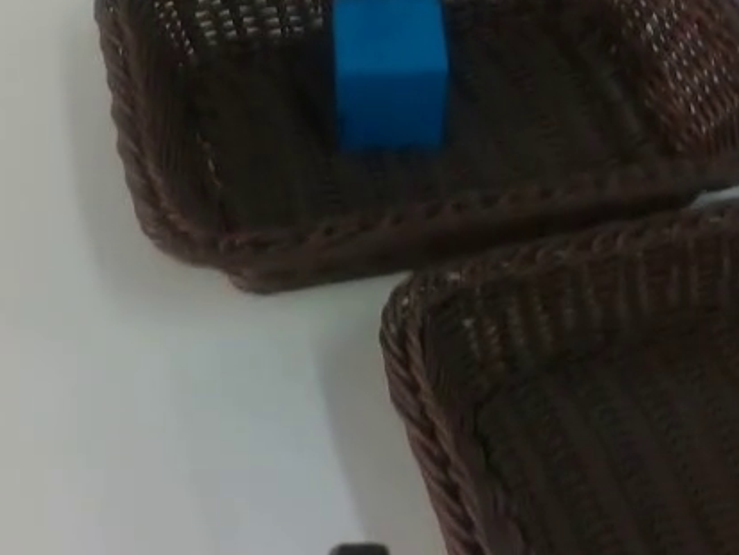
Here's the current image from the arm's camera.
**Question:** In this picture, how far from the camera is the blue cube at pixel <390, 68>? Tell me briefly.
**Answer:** The blue cube at pixel <390, 68> is at a depth of 482 mm.

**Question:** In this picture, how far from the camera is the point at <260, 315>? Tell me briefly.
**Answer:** The point at <260, 315> is at a depth of 490 mm.

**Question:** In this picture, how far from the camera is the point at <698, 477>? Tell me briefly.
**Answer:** The point at <698, 477> is at a depth of 443 mm.

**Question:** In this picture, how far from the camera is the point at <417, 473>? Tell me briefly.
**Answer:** The point at <417, 473> is at a depth of 451 mm.

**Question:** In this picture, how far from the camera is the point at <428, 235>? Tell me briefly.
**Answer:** The point at <428, 235> is at a depth of 440 mm.

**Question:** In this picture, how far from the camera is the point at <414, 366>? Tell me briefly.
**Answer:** The point at <414, 366> is at a depth of 407 mm.

